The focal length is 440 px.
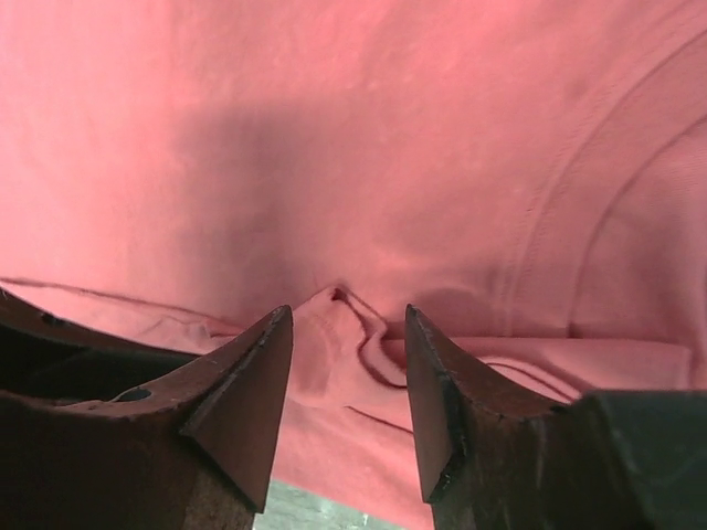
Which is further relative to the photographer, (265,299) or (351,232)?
(265,299)

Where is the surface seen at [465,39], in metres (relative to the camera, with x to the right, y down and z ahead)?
(0.033, -0.071, 0.137)

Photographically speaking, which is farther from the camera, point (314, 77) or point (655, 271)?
point (314, 77)

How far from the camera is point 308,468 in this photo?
0.851 ft

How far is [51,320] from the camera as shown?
17.9cm

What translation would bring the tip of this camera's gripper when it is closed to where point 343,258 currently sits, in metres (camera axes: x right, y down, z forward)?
(-0.003, -0.020, 0.041)

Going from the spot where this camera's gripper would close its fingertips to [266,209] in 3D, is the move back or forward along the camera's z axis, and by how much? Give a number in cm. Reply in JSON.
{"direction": "forward", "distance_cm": 5.3}

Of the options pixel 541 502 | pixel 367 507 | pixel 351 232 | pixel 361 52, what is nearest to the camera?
pixel 541 502

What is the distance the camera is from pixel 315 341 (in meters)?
0.209

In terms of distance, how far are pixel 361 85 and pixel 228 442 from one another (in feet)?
0.421

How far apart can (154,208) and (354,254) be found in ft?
0.424

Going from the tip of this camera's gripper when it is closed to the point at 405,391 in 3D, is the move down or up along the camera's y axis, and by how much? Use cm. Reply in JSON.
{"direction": "down", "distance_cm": 3.8}

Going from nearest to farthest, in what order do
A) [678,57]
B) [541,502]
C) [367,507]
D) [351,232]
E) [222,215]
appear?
[541,502]
[678,57]
[351,232]
[222,215]
[367,507]

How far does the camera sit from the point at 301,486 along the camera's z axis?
0.271 m

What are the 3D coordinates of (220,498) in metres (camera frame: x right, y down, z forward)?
(-0.025, 0.042, 0.077)

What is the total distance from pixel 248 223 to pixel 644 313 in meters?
0.168

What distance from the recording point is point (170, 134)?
0.215 meters

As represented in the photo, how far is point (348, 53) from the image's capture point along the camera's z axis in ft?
0.514

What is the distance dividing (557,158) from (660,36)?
0.039m

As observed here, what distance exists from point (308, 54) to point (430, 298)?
0.106 m

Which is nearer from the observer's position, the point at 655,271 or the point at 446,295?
the point at 655,271

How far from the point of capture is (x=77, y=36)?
0.732 feet

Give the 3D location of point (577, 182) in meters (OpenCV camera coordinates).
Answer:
(0.067, -0.025, 0.135)

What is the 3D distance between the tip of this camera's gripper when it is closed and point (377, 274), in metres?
0.040

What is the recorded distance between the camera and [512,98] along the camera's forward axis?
136mm

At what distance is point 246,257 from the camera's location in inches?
8.67

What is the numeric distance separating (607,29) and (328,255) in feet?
0.418
